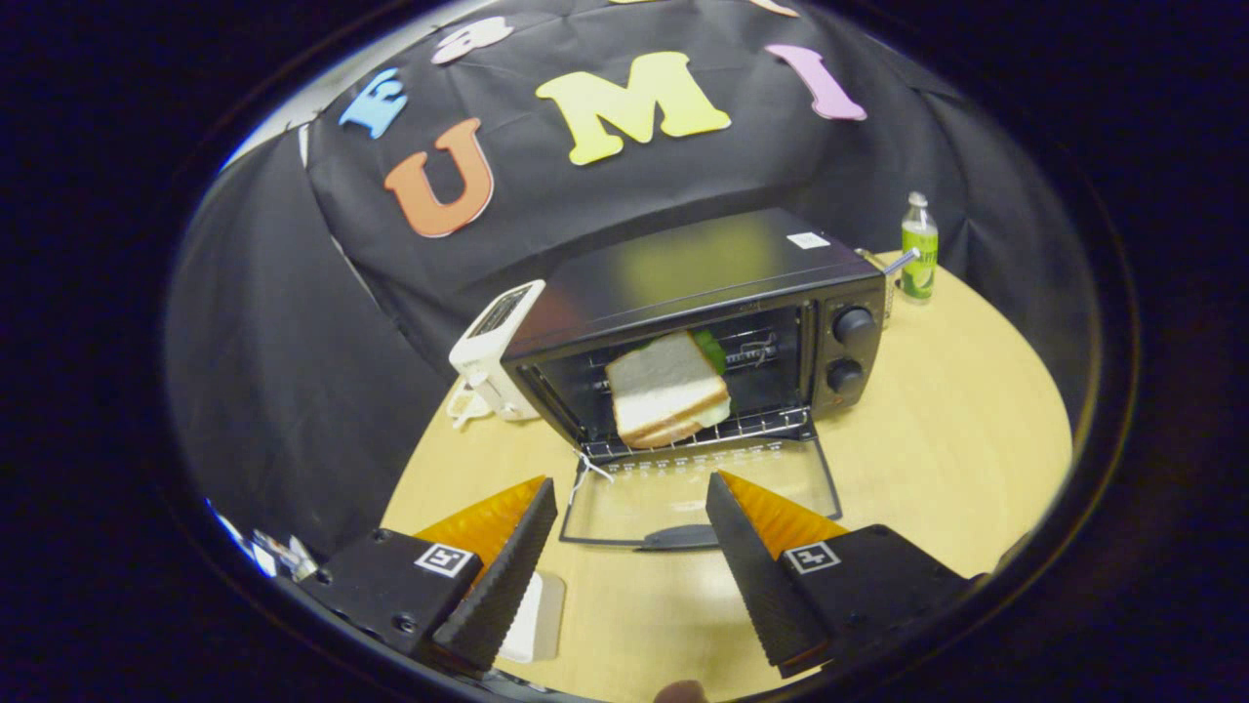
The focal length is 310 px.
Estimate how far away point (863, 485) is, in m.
0.215
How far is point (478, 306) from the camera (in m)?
0.690
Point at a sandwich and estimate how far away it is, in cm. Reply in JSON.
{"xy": [669, 392], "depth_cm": 27.8}
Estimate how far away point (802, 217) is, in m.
0.544
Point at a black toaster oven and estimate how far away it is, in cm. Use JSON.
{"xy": [747, 276], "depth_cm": 22.8}
